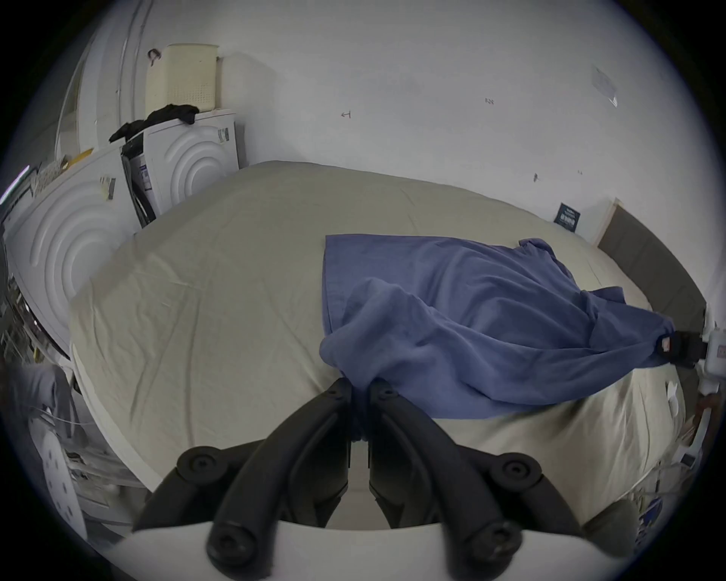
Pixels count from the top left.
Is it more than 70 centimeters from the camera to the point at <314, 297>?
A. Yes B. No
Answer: B.
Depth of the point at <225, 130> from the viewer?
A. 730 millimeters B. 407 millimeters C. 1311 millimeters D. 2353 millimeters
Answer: A.
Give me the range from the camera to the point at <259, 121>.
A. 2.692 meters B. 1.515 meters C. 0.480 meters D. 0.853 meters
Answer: D.
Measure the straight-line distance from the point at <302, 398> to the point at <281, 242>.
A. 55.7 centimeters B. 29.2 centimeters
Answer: B.
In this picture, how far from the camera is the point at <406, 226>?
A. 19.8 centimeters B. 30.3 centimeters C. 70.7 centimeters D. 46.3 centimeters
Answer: D.
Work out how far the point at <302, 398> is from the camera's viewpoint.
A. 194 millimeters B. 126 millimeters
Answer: A.
